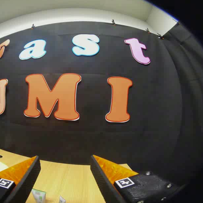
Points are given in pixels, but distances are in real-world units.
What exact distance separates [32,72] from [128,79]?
0.635 m

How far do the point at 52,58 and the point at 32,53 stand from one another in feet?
0.604

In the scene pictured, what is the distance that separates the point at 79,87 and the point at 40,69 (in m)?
0.296

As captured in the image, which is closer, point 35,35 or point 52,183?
point 52,183

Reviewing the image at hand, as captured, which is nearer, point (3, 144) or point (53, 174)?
point (53, 174)

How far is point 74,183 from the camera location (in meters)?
0.408

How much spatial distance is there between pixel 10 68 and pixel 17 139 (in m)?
0.634

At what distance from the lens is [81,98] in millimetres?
616

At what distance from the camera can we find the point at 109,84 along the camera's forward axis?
2.121 ft

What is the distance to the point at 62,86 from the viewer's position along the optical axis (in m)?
0.599

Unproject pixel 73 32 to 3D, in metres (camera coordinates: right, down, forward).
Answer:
(-0.146, -0.597, 0.635)

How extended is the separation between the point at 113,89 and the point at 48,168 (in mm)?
712

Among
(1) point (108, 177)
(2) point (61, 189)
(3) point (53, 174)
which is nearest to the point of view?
(1) point (108, 177)

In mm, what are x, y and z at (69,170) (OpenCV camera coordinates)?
(-167, 502, 530)

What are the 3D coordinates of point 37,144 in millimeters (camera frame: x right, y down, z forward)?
(-421, 342, 578)

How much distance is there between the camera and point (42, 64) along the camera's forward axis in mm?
594

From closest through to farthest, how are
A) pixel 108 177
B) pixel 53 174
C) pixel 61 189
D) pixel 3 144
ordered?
pixel 108 177 < pixel 61 189 < pixel 53 174 < pixel 3 144

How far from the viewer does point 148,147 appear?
2.247 ft

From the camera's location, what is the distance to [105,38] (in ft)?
2.157

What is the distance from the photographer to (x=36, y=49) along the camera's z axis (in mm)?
595

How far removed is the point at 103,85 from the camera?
0.641m

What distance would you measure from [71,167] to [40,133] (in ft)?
1.135

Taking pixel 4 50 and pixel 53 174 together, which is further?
pixel 4 50
